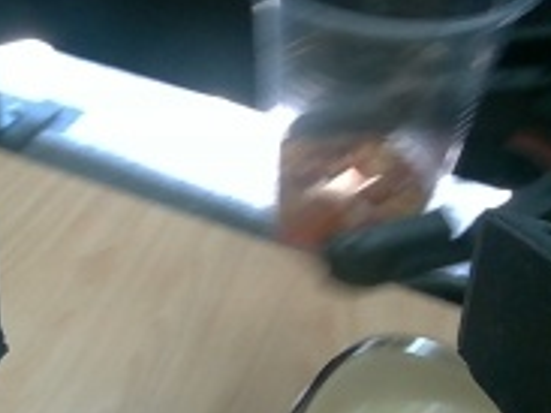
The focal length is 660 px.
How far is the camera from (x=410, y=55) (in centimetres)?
18.1

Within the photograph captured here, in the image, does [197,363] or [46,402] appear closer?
[46,402]

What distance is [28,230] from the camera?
481 mm

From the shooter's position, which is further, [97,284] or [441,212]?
[97,284]

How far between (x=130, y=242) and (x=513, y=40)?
0.323 meters

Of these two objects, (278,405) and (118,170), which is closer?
(278,405)

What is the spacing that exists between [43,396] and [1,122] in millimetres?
1298

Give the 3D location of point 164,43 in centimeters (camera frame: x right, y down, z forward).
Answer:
(-24.4, -35.3, 140.9)

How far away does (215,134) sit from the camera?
5.220ft

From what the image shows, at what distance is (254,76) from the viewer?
1.386 meters

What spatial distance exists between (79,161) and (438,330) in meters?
1.151

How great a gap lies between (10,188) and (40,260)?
88 mm

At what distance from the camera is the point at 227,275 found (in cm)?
47.7

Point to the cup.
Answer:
(392, 31)

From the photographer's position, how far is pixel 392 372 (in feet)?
0.961

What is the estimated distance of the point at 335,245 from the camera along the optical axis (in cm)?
19.7

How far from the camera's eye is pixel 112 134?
154.6 centimetres

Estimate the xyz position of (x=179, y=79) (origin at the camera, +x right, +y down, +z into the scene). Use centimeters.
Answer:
(-21.7, -28.1, 145.0)
